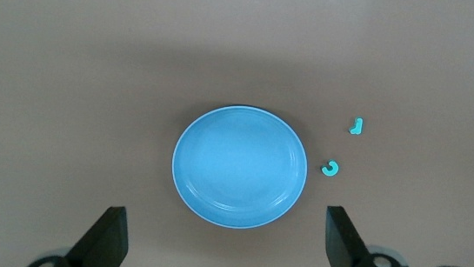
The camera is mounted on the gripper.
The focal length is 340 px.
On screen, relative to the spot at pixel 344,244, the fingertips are higher.
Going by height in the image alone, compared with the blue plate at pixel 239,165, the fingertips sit lower.
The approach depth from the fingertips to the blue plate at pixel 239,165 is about 34.3 cm.
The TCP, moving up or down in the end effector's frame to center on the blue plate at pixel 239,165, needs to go 8.9 cm down.
